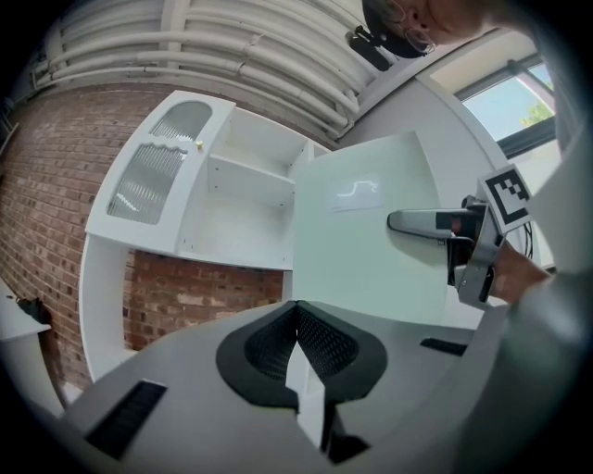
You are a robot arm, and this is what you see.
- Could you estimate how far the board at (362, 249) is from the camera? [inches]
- Maybe 7.2in.
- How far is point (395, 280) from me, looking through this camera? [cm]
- 15.0cm.
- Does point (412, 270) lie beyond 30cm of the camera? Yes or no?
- no
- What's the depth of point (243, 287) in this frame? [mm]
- 630mm or so.
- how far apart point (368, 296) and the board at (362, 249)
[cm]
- Somewhere around 6.5cm.
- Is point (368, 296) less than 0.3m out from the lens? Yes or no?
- yes
